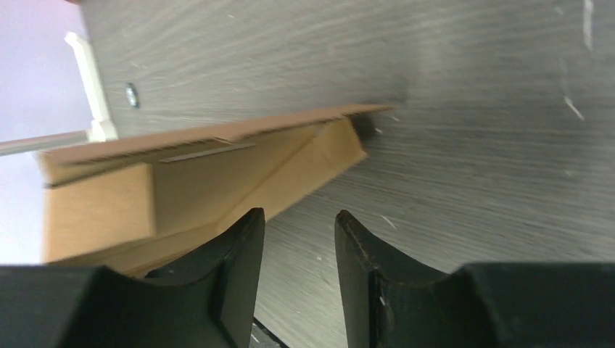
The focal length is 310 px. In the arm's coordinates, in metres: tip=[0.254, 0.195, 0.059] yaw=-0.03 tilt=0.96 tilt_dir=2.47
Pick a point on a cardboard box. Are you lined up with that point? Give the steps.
Cardboard box: pixel (127, 199)
Where the gripper would land if lowered vertically: (363, 189)
Gap right in the picture ≈ -0.005 m
Gap up in the picture ≈ 0.027 m, ignoring height (the point only appears below the landing spot because of the viewpoint)
Picture right, in the arm's axes = (cos(yaw), sin(yaw)) = (cos(-0.03), sin(-0.03)) = (1.000, -0.030)
Picture up, in the arm's axes = (-sin(yaw), cos(yaw)) = (0.030, 1.000)
Move = gap right × picture right + gap up × picture up = -0.005 × (1.000, -0.030) + 0.027 × (0.030, 1.000) = (-0.004, 0.027) m
Goal = tip + move = (0.254, 0.195) + (-0.004, 0.027) = (0.250, 0.222) m
Distance to move = √((-0.004)² + 0.027²) = 0.027 m
Lined up (within 0.02 m)? 0.027 ≥ 0.02, so no
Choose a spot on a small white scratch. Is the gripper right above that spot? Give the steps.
Small white scratch: pixel (566, 99)
Where the gripper would land if lowered vertically: (363, 189)
Gap right in the picture ≈ 0.080 m
Gap up in the picture ≈ 0.057 m
Picture right, in the arm's axes = (cos(yaw), sin(yaw)) = (cos(-0.03), sin(-0.03)) = (1.000, -0.030)
Picture up, in the arm's axes = (-sin(yaw), cos(yaw)) = (0.030, 1.000)
Move = gap right × picture right + gap up × picture up = 0.080 × (1.000, -0.030) + 0.057 × (0.030, 1.000) = (0.082, 0.055) m
Goal = tip + move = (0.254, 0.195) + (0.082, 0.055) = (0.336, 0.250) m
Distance to move = √(0.082² + 0.055²) = 0.099 m
Lined up (within 0.02 m)? 0.099 ≥ 0.02, so no
